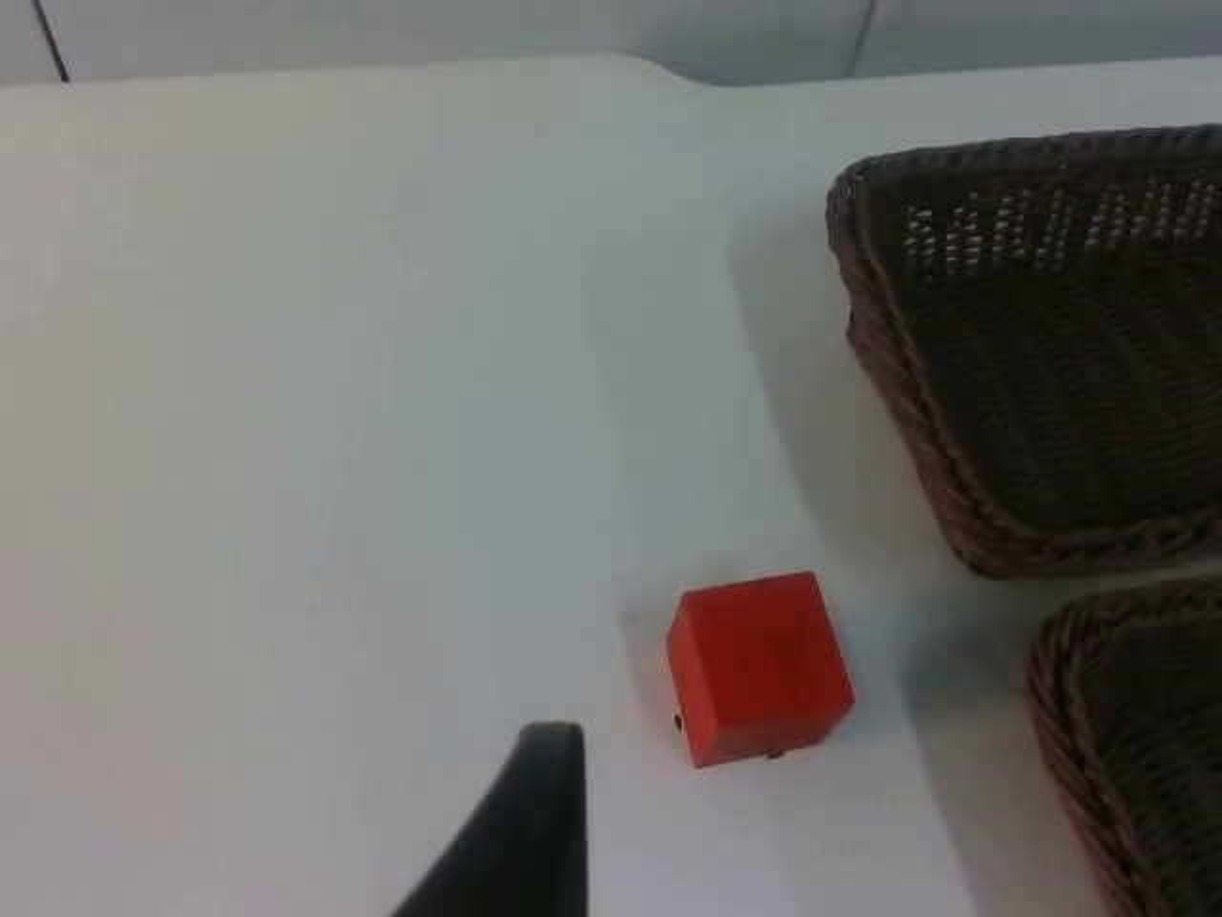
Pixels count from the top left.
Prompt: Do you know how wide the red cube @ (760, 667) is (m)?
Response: 0.064 m

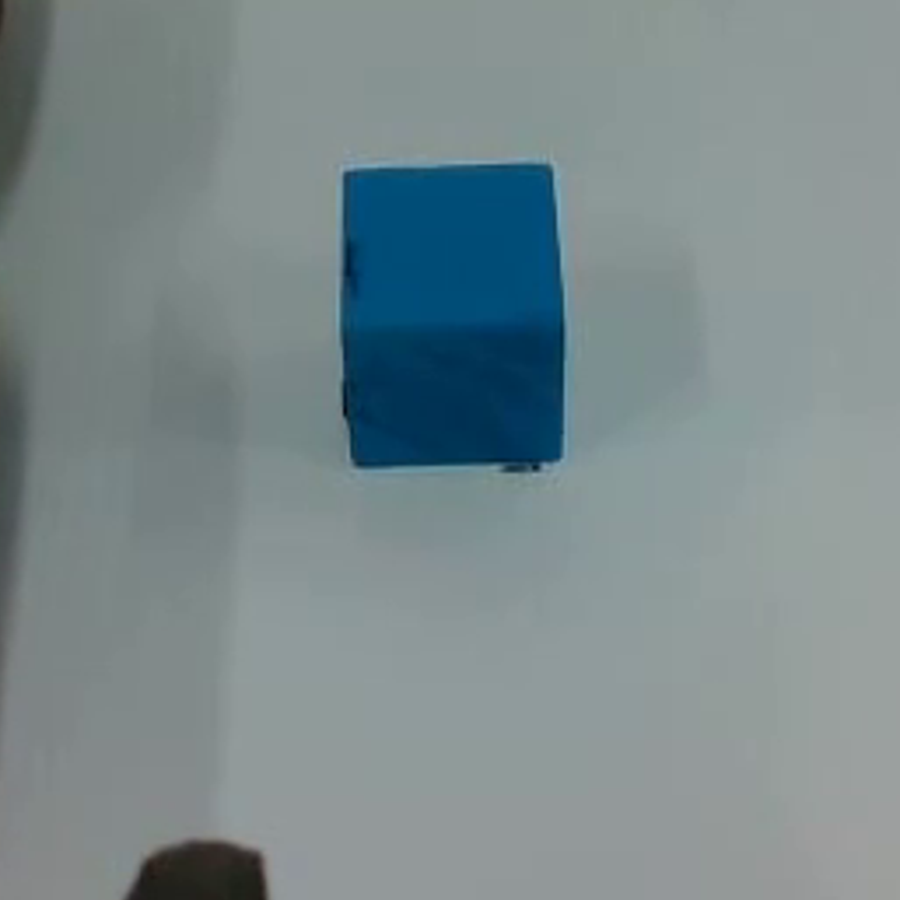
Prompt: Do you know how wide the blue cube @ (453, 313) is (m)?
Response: 0.048 m

